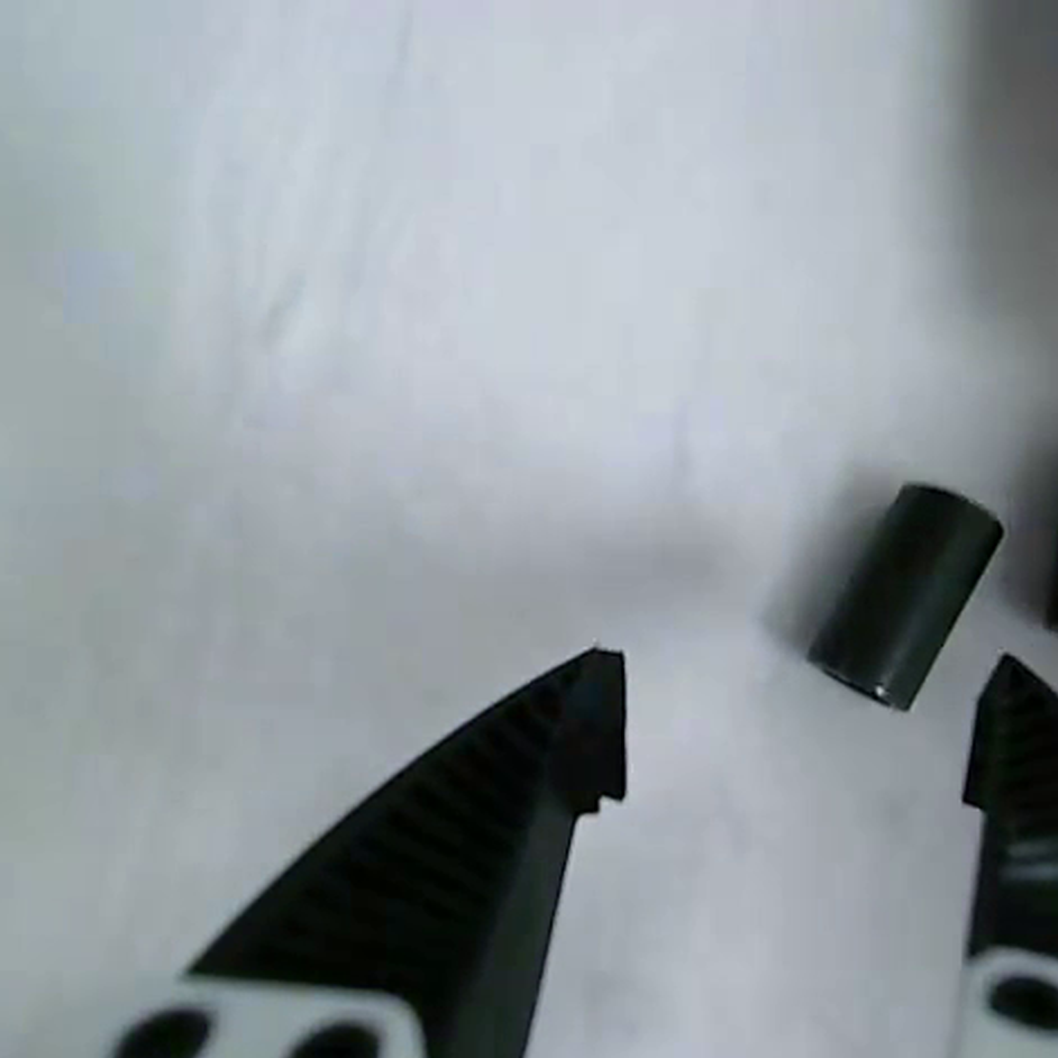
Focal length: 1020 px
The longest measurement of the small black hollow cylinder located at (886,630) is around 3 centimetres.
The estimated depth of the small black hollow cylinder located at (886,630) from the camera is 15 centimetres.
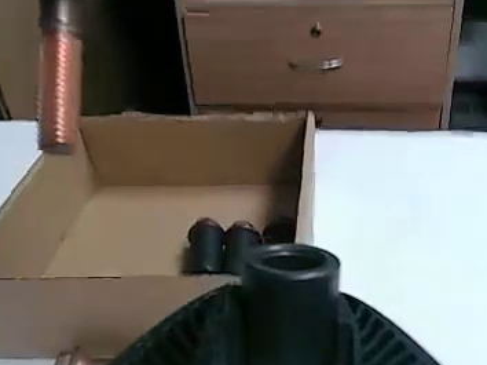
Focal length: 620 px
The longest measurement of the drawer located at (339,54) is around 40 centimetres.
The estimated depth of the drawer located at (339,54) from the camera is 97 centimetres.
